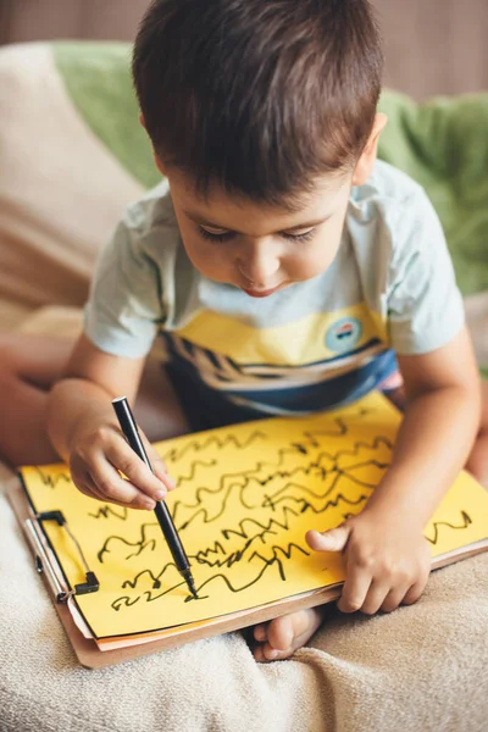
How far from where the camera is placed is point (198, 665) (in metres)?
0.62

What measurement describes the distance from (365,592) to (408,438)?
0.16m

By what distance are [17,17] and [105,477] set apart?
110cm

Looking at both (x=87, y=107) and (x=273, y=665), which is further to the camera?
(x=87, y=107)

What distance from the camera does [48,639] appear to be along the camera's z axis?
2.07 ft

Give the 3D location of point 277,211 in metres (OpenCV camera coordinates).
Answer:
(0.02, -0.11, 0.57)

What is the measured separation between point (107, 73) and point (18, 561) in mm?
693

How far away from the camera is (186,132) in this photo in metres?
0.55

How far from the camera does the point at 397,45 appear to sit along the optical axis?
1.37 m

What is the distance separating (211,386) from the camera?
0.88 metres

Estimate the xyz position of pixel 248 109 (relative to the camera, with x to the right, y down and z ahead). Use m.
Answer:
(0.00, -0.16, 0.52)

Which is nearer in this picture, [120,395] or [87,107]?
[120,395]

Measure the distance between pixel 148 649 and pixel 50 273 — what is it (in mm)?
646

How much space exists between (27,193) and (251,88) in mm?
640

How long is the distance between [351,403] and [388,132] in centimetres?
40

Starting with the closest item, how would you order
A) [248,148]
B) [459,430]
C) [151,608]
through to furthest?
[248,148] < [151,608] < [459,430]

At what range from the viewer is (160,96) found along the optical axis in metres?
0.57

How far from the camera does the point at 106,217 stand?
3.59 ft

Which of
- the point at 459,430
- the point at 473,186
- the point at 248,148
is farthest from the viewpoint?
the point at 473,186

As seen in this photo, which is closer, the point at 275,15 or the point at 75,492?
the point at 275,15

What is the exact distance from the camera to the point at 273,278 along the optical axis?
25.2 inches

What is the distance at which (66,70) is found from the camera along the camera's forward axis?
1.12m

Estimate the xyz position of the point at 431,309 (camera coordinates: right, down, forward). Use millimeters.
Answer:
(169, -51, 748)
